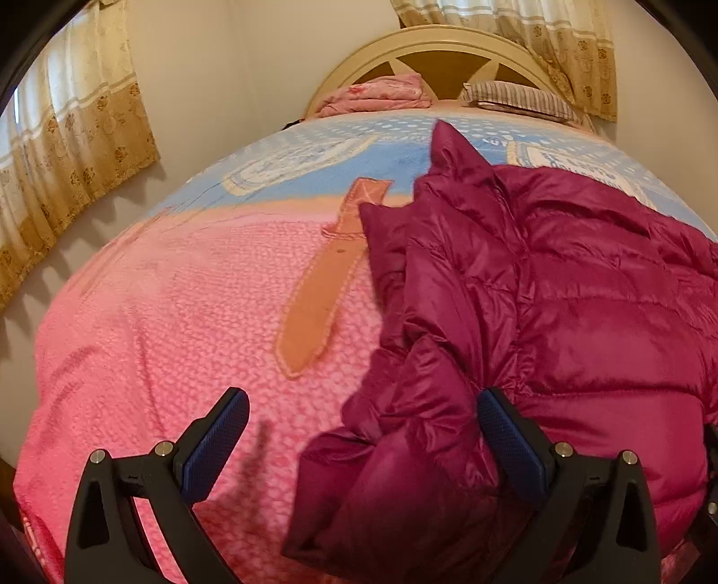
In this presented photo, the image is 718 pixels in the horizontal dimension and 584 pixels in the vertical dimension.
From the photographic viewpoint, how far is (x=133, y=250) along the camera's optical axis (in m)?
0.325

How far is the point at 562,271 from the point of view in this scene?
11.7cm

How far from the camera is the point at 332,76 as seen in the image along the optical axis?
127.7 cm

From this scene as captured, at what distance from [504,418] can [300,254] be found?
0.643ft

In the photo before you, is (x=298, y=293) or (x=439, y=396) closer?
(x=439, y=396)

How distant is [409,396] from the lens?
0.086 metres

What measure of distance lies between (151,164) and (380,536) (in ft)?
5.701

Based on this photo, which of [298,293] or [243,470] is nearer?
[243,470]

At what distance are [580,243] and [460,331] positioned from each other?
4.08 inches

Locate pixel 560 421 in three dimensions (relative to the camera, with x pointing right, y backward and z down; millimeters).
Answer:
(76, -80, 42)

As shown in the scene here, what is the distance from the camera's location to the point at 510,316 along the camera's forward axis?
0.354 ft

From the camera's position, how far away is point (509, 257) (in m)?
0.125

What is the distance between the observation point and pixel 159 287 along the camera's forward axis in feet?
0.752

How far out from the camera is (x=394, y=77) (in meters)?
1.137

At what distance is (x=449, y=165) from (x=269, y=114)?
2.124 meters

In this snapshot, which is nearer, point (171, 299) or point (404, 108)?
point (171, 299)

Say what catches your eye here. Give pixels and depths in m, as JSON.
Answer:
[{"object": "folded pink blanket", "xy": [377, 92], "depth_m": 0.987}, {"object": "jacket", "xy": [561, 324], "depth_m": 0.098}]

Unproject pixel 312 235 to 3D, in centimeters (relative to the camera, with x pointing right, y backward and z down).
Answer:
(-4.5, -24.5, -6.9)
